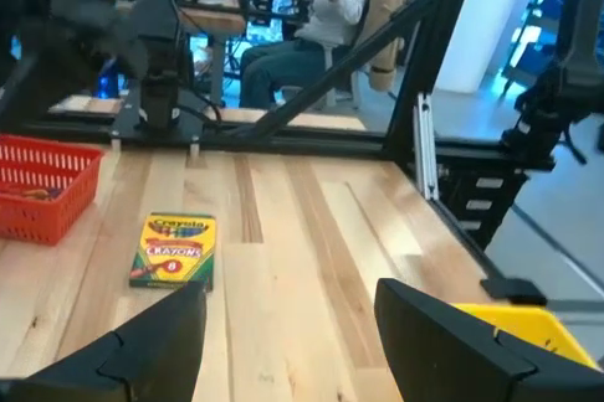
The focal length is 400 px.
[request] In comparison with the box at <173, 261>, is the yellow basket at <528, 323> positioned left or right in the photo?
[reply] right
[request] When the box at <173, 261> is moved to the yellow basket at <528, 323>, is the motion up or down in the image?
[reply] down
